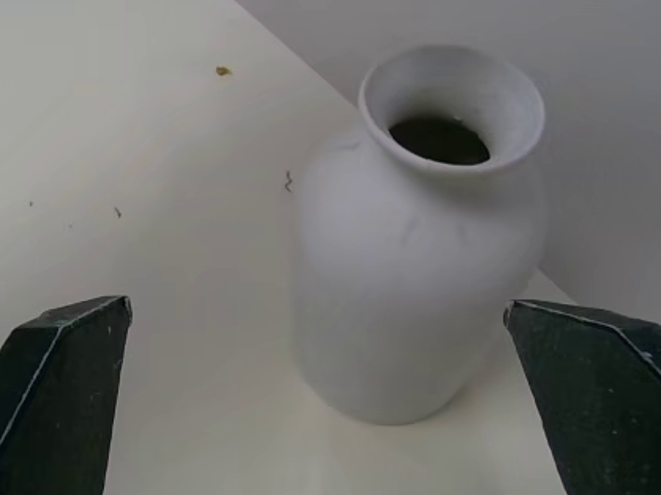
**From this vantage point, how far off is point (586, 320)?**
That's 85 mm.

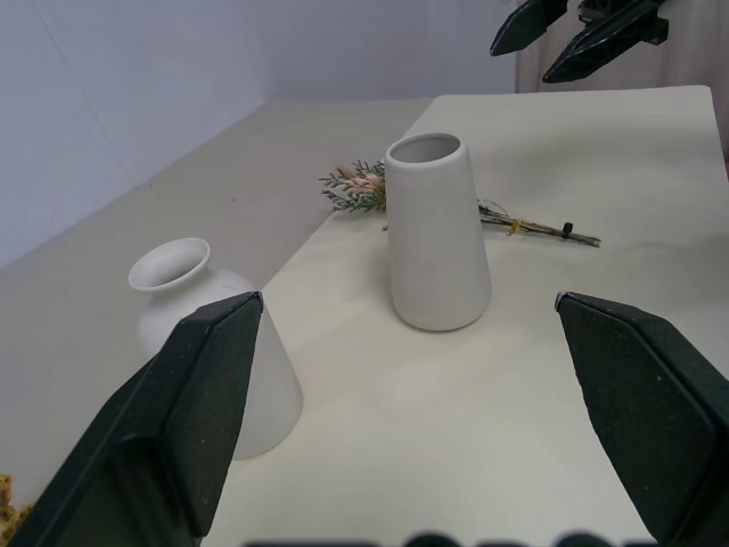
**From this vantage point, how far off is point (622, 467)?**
That's 79 mm.

